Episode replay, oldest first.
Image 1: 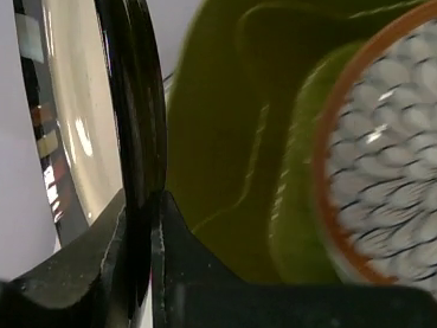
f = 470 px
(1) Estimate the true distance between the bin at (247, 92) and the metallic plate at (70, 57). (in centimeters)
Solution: 24.4 cm
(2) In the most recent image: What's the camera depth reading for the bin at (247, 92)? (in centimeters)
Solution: 46.1 cm
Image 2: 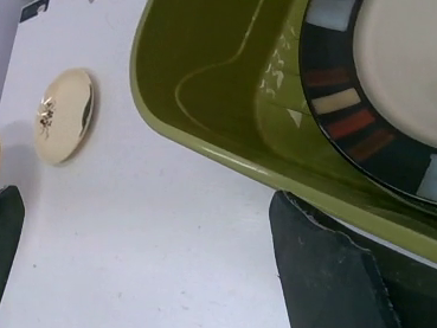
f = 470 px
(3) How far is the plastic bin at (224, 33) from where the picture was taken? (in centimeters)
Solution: 40.7 cm
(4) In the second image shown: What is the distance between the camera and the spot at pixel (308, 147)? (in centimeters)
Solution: 40.3 cm
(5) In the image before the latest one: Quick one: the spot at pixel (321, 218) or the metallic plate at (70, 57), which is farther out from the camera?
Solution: The spot at pixel (321, 218)
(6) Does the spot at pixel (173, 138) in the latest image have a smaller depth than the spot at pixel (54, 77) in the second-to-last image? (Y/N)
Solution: N
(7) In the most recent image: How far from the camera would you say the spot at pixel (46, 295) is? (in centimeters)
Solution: 63.1 cm
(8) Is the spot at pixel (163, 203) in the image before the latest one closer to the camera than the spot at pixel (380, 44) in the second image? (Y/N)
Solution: Y
